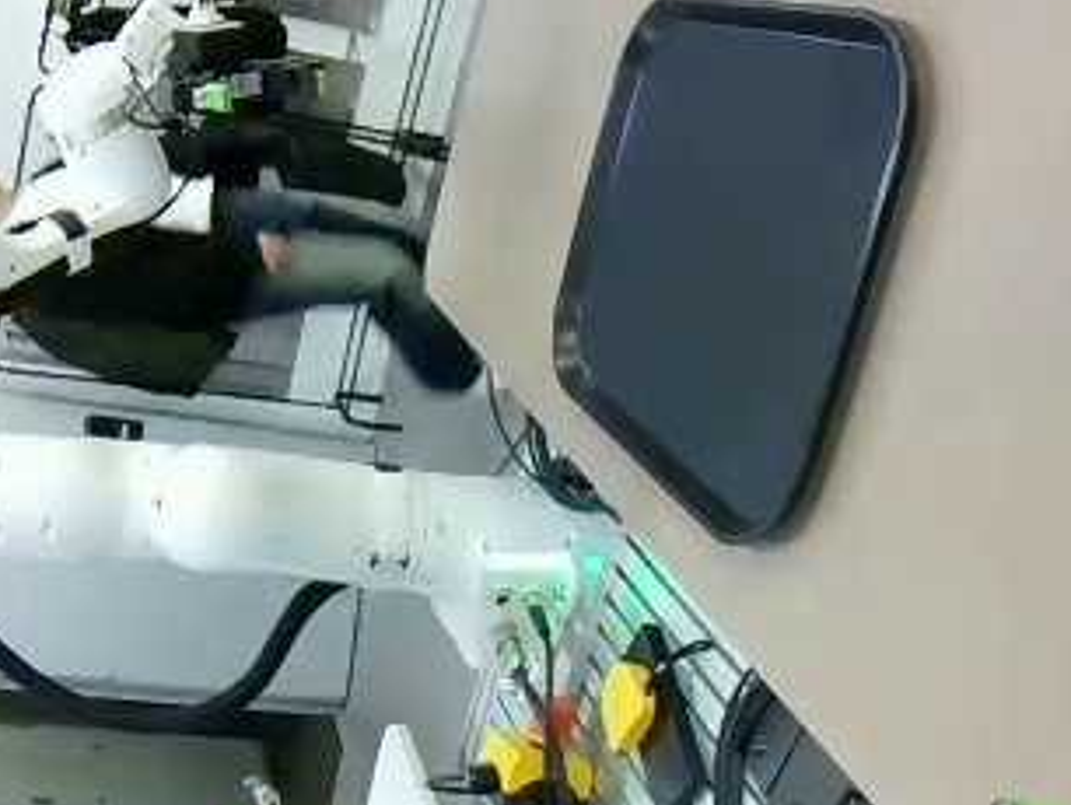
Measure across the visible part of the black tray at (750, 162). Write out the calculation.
Actual size ~ 26.5 cm
Edges: (665, 481), (792, 8)
Size in the image = sqrt((792 - 665)**2 + (481 - 8)**2) = 490 px
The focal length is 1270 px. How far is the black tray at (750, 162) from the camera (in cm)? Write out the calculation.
Depth = focal length * actual size / size in the image = 1270 * 26.5 / 490 = 68.7 cm
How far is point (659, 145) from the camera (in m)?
0.769
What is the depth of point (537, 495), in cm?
114.2
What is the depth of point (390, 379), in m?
4.474
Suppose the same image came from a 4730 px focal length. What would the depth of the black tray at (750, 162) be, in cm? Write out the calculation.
Depth = focal length * actual size / size in the image = 4730 * 26.5 / 490 = 255.8 cm
